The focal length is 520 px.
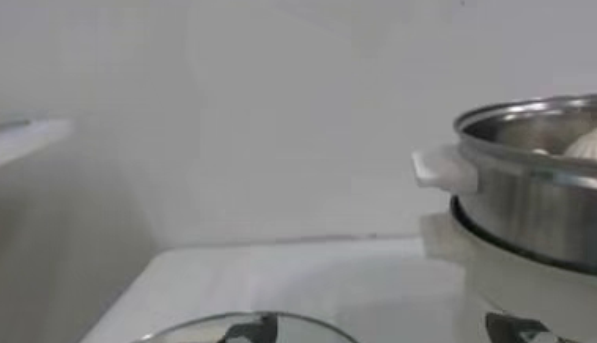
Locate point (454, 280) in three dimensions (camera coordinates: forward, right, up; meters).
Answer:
(0.611, 0.191, -0.134)

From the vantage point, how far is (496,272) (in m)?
0.357

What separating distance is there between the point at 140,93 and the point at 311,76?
0.773 ft

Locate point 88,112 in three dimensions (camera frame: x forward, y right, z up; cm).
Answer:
(76.1, -28.8, 8.1)

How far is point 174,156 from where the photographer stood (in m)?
0.765

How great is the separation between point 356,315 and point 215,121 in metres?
0.342

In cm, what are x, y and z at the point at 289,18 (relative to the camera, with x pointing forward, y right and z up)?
(69.5, -1.0, 20.0)

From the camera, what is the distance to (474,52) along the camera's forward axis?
0.679m

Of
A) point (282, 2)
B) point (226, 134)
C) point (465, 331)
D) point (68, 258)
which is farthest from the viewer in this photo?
point (68, 258)

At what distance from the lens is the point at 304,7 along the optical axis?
0.688 meters

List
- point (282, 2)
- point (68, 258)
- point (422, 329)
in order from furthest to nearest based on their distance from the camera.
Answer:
1. point (68, 258)
2. point (282, 2)
3. point (422, 329)

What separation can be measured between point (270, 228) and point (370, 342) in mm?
304

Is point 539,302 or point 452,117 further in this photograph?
point 452,117

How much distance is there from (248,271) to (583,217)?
1.580ft

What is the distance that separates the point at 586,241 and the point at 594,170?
45 mm

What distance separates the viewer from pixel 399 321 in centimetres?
54.1

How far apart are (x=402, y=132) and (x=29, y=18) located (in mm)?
519

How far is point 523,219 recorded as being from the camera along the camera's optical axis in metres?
0.327

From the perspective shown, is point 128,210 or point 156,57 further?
point 128,210

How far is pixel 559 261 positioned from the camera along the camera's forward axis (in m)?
0.309

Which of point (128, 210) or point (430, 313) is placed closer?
point (430, 313)

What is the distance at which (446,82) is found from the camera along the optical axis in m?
0.694

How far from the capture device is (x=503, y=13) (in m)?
0.660
